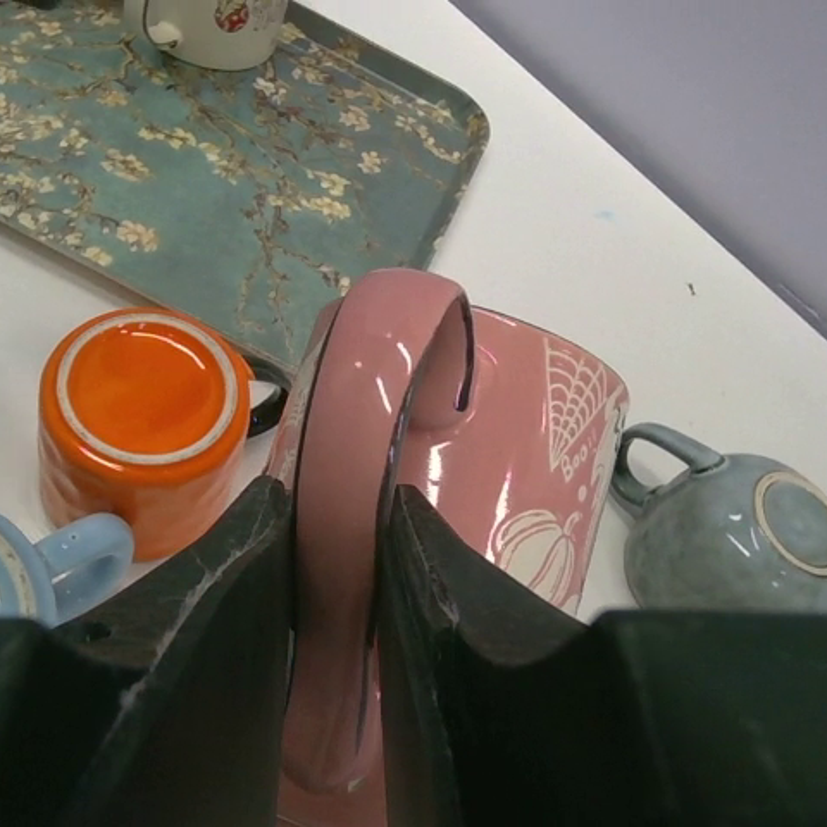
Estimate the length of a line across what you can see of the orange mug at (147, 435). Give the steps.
True span: about 8.5 cm
Opposite edges: (41, 375), (231, 483)
Span in pixels = sqrt((231 - 41)^2 + (483 - 375)^2) = 219 px
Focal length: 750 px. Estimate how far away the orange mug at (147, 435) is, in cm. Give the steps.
Distance = focal length * true span / span in pixels = 750 * 8.5 / 219 = 29.1 cm
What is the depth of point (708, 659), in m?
0.033
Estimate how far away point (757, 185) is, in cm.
57.0
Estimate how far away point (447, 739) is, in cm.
7.0
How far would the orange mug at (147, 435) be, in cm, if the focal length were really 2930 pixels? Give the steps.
Distance = focal length * true span / span in pixels = 2930 * 8.5 / 219 = 113.7 cm
